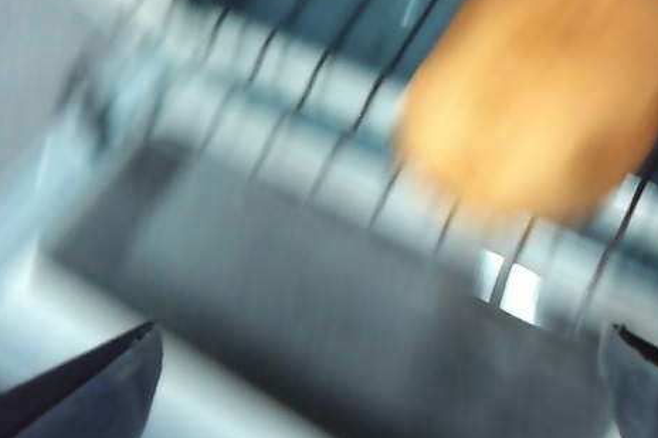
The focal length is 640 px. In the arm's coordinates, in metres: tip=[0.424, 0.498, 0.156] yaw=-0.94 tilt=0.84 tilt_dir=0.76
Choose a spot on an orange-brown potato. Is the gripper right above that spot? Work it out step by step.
Orange-brown potato: pixel (541, 97)
Where the gripper would land: (431, 424)
Error right in the picture: about 0.035 m
Error up in the picture: about 0.058 m
Picture right, in the arm's axes = (cos(yaw), sin(yaw)) = (cos(-0.94), sin(-0.94)) = (0.590, -0.808)
Picture up, in the arm's axes = (-sin(yaw), cos(yaw)) = (0.808, 0.590)
Move = error right * picture right + error up * picture up = 0.035 * (0.590, -0.808) + 0.058 * (0.808, 0.590) = (0.068, 0.006) m
New position = tip + move = (0.424, 0.498) + (0.068, 0.006) = (0.492, 0.504) m
Length of the move = sqrt(0.068^2 + 0.006^2) = 0.068 m
Lined up (within 0.02 m)? 0.068 >= 0.02, so no
